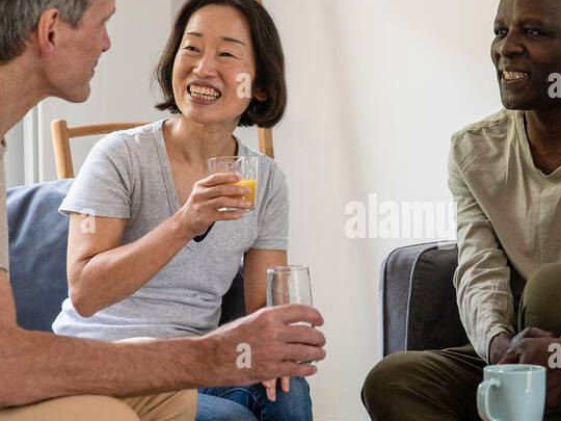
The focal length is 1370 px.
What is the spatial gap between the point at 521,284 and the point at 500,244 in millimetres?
93

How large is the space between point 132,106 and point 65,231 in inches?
65.1

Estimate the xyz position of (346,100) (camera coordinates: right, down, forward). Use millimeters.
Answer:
(192, -319, 3987)

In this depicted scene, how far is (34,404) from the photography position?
5.26ft

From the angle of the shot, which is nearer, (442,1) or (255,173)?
(255,173)

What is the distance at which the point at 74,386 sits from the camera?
1.63m

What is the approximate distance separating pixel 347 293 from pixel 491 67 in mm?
820

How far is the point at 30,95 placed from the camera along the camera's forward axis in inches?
71.9

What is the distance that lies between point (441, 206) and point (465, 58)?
411mm

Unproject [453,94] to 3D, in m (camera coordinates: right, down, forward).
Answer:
(0.47, -0.32, 3.71)

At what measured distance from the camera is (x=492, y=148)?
2.68 meters

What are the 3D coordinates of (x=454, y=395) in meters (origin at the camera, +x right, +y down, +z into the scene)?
(0.31, 0.33, 2.41)

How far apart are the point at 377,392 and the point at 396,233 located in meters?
1.53

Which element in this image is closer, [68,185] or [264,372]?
[264,372]

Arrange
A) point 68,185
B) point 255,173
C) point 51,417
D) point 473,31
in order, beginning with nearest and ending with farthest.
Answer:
point 51,417 < point 255,173 < point 68,185 < point 473,31

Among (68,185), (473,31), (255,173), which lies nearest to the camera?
(255,173)

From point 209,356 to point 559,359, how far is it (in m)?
0.72

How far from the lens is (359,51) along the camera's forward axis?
12.9ft

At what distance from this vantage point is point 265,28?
2590 millimetres

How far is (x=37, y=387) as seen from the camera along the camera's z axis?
62.8 inches

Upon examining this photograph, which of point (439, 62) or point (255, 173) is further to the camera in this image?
point (439, 62)

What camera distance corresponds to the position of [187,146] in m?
2.52

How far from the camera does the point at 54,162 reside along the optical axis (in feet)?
12.9
